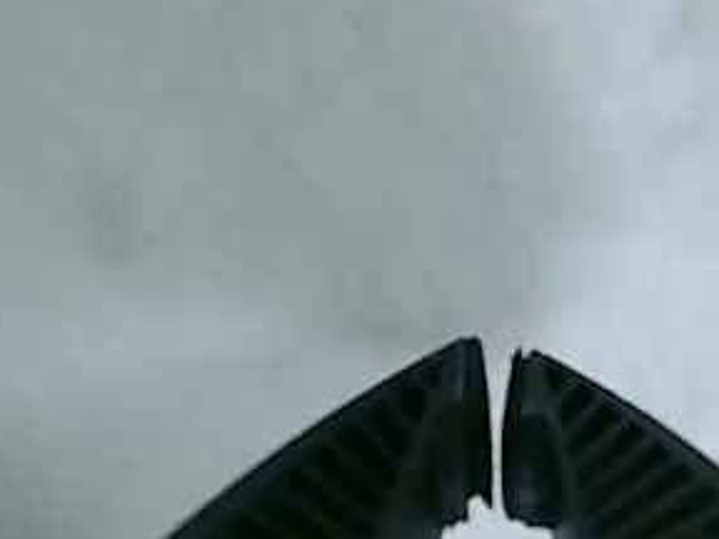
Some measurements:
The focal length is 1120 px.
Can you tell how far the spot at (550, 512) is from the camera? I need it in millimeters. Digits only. 111
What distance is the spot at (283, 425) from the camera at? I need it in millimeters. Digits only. 141
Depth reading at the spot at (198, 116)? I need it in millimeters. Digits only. 129
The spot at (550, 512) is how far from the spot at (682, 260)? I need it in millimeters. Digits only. 36
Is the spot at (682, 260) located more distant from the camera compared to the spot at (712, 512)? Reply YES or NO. YES
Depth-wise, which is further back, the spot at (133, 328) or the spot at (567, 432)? spot at (133, 328)
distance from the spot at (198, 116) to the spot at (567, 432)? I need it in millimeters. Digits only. 54
